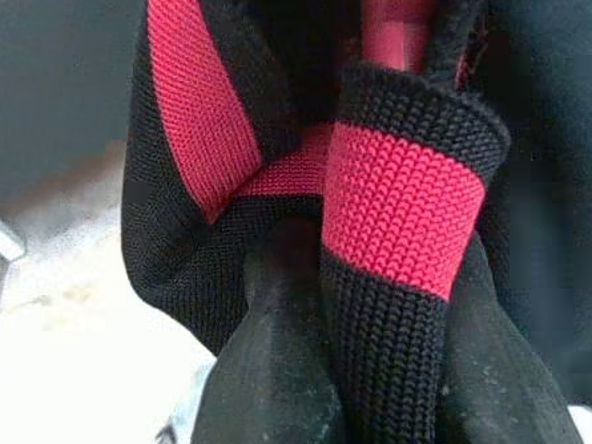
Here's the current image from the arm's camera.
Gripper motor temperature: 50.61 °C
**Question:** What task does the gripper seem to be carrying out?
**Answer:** It seems to be gripping or handling a piece of knitted fabric.

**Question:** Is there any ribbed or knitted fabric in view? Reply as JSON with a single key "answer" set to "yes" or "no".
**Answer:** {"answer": "yes"}

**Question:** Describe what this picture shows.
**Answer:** A close-up of black knitted fabric with pinkish-red stripes, held between dark gripper fingers, with a bright white area at the lower left.

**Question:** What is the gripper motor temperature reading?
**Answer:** The gripper motor temperature reads 50.61 °C.

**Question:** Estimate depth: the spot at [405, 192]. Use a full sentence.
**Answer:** In this image, the depth of the spot at [405, 192] is roughly 5.5 cm.

